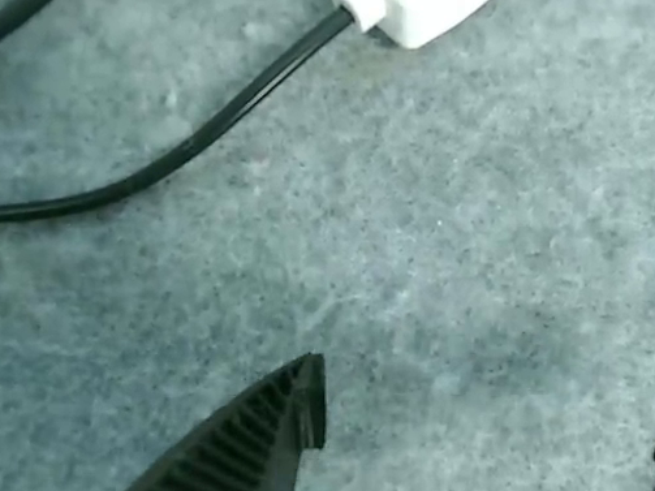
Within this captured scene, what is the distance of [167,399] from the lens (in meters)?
0.14

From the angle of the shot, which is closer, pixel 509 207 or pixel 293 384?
pixel 293 384

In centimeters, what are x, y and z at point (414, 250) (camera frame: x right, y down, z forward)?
(2.1, 0.1, 13.8)

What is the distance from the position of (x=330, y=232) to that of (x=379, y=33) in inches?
2.11

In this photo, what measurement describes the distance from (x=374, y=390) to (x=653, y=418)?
6.5 cm

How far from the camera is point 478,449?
0.13 m

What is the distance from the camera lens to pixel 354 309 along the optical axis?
13.6 centimetres

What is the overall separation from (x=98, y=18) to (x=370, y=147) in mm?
74

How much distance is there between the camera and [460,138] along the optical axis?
0.14m

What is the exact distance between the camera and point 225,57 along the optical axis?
148 millimetres

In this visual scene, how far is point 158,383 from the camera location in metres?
0.14

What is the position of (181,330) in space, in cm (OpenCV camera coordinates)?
(-3.3, 1.9, 13.7)

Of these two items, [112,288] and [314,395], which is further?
[112,288]

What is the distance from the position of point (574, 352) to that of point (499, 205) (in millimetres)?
39

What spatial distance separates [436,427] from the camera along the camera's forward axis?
0.13m

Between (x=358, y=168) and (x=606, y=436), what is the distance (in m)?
0.09

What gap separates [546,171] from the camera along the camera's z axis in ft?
0.47

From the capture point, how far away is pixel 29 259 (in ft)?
0.46

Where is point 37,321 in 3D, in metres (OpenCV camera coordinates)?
(-0.065, 0.017, 0.138)

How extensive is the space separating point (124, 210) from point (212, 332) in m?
0.04
